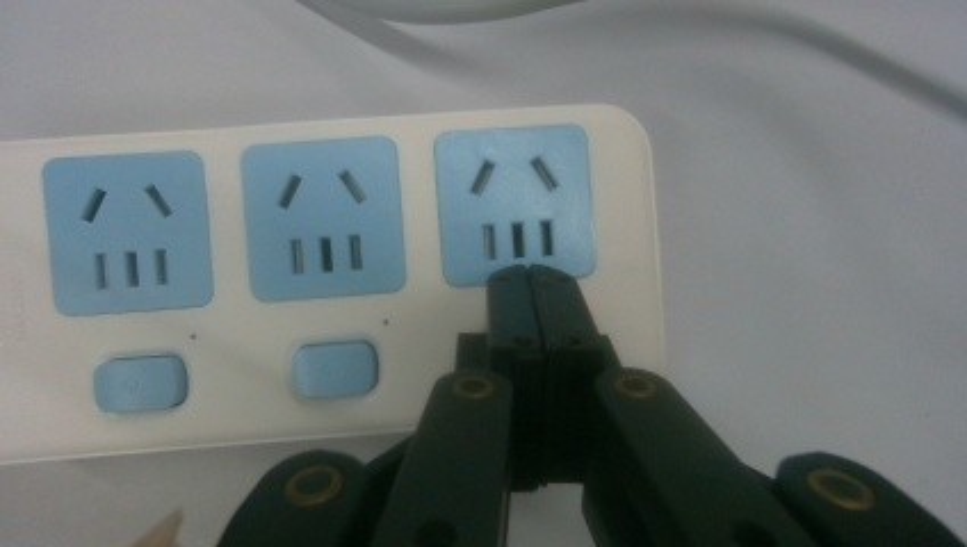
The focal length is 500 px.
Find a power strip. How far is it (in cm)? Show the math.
Location: (247, 267)
Edges: (313, 124), (334, 433)
Size in the image = √((334 - 313)² + (433 - 124)²) = 310 px
True size ≈ 6.8 cm
Depth = focal length × true size / size in the image = 500 × 6.8 / 310 = 11.0 cm
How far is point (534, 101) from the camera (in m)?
0.139
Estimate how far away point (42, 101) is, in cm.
13.4
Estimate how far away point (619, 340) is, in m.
0.111
